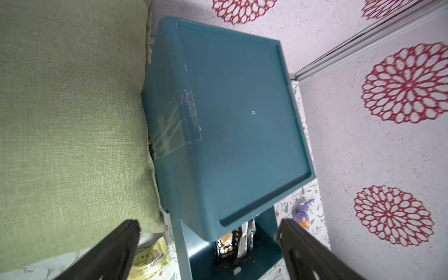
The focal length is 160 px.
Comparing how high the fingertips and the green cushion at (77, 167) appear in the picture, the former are lower.
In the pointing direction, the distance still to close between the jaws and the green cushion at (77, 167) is 0.081 metres.
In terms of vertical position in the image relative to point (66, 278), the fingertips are further up.
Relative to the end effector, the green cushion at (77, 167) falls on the left.
